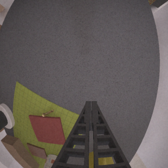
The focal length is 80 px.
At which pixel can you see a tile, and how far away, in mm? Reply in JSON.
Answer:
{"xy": [48, 129], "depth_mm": 191}

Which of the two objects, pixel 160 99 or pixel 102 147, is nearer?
pixel 102 147

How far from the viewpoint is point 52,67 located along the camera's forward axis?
180 mm

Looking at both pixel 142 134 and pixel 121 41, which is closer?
pixel 121 41

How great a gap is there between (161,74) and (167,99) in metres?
0.114

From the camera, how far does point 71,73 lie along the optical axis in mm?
181

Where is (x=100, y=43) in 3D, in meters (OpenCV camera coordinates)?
(0.036, -0.091, 0.173)

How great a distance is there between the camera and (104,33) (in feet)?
0.554

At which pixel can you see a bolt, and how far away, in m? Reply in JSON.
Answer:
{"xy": [47, 113], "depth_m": 0.185}

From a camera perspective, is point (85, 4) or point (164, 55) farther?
point (164, 55)

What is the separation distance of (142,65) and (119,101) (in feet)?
0.375

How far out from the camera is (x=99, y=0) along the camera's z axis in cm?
15.3

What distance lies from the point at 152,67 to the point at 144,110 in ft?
0.421

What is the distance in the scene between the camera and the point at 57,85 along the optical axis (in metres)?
0.185

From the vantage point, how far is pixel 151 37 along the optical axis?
0.166m

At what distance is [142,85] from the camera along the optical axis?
0.185 m

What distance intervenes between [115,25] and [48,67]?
194 millimetres

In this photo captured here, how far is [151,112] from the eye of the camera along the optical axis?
7.71 inches

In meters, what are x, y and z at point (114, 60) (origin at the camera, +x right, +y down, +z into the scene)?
(0.067, -0.055, 0.177)
